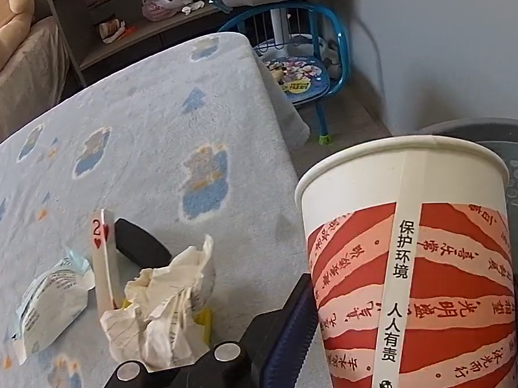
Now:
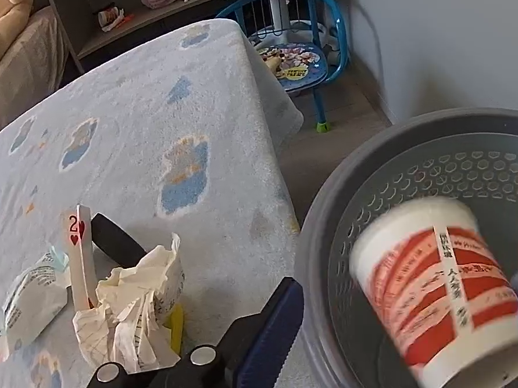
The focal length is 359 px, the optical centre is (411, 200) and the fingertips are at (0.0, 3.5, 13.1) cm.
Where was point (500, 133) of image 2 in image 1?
[505, 141]
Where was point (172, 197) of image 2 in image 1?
[194, 202]
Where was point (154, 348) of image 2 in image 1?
[190, 343]
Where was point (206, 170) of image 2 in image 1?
[227, 177]
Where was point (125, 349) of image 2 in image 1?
[159, 345]
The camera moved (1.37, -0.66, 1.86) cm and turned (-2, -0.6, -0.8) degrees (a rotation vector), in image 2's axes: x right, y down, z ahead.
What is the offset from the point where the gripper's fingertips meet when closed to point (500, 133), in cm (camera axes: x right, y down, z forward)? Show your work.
In image 1: (505, 141)
Lens distortion: too large to triangulate
Depth by eye: about 27.6 cm
Right of the camera: about 7.1 cm
Down from the camera: about -5.4 cm
From the fingertips = (right, down, depth) - fingertips = (7.1, -5.4, 27.6) - (0.0, 3.5, 13.1) = (7.1, -8.9, 14.5) cm
Between the fingers? no
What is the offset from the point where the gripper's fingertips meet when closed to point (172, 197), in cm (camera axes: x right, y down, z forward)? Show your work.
In image 1: (194, 202)
Lens distortion: too large to triangulate
Depth by eye: about 23.5 cm
Right of the camera: about -18.6 cm
Down from the camera: about -0.3 cm
From the fingertips = (right, down, depth) - fingertips = (-18.6, -0.3, 23.5) - (0.0, 3.5, 13.1) = (-18.6, -3.8, 10.4) cm
Between the fingers? no
